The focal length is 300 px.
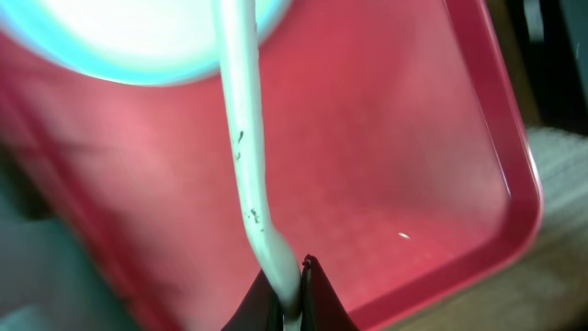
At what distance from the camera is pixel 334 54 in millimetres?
196

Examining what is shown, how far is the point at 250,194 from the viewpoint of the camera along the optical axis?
2.81 inches

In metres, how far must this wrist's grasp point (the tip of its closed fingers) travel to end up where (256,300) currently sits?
0.03

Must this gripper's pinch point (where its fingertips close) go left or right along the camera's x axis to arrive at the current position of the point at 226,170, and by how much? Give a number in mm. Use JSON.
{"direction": "left", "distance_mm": 46}

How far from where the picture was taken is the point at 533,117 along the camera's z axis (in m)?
0.22

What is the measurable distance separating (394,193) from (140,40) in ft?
0.64

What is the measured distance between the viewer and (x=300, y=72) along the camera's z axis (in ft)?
0.64

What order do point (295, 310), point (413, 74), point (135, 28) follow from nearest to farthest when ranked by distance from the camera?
1. point (295, 310)
2. point (135, 28)
3. point (413, 74)

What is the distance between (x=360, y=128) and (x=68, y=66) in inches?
7.51

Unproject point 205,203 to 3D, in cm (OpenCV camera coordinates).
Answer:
(-6.3, 2.6, 20.8)

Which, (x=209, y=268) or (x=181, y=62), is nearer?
(x=181, y=62)

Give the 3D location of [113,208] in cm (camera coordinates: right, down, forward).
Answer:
(-12.4, 2.9, 20.3)

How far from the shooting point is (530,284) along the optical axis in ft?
0.81

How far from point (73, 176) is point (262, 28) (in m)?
0.16

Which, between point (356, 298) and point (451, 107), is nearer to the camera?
point (451, 107)

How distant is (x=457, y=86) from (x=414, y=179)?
7.1 centimetres

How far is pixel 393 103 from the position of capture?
20.5cm

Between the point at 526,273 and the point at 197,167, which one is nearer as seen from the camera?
the point at 197,167

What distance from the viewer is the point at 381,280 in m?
0.23

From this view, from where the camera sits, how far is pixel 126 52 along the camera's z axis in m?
0.18

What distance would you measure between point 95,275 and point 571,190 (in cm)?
36.5

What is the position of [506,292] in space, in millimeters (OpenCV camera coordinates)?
(178, 106, 248)

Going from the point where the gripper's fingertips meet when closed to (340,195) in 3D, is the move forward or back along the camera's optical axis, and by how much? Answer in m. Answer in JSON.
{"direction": "forward", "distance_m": 0.120}

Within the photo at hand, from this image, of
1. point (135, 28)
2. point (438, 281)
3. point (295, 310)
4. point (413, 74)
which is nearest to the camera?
point (295, 310)

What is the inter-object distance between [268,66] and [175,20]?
6.2cm

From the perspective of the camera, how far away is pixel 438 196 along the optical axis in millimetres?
222

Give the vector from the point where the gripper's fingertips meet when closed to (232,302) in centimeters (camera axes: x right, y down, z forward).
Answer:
(-4.6, 6.9, 13.0)
